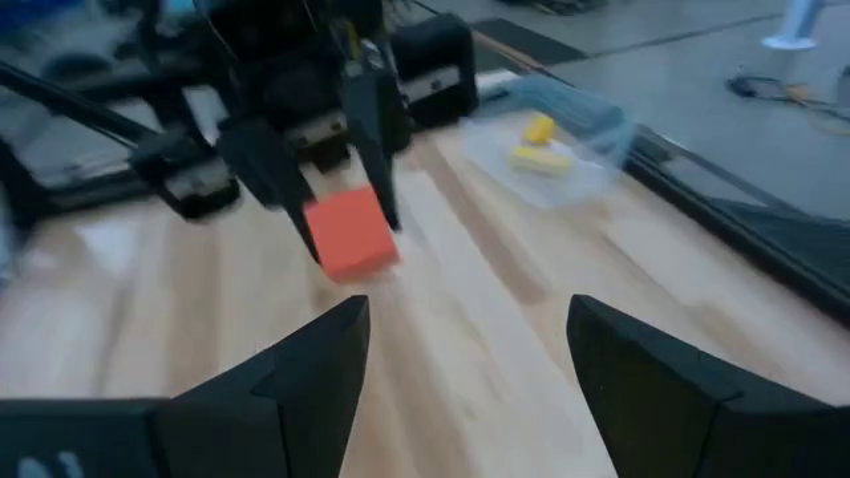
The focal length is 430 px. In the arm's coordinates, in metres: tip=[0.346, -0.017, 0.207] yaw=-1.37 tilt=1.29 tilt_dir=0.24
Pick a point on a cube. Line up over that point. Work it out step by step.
Cube: pixel (352, 231)
Where the gripper would land: below the picture
Error right in the picture ≈ -0.045 m
Error up in the picture ≈ 0.066 m
Picture right, in the arm's axes = (cos(yaw), sin(yaw)) = (cos(-1.37), sin(-1.37)) = (0.199, -0.980)
Picture up, in the arm's axes = (-sin(yaw), cos(yaw)) = (0.980, 0.199)
Move = error right × picture right + error up × picture up = -0.045 × (0.199, -0.980) + 0.066 × (0.980, 0.199) = (0.056, 0.057) m
Target = tip + move = (0.346, -0.017) + (0.056, 0.057) = (0.402, 0.040) m
Length of the move = √(0.056² + 0.057²) = 0.080 m
Lined up before the move (within 0.02 m)? 0.080 ≥ 0.02, so no
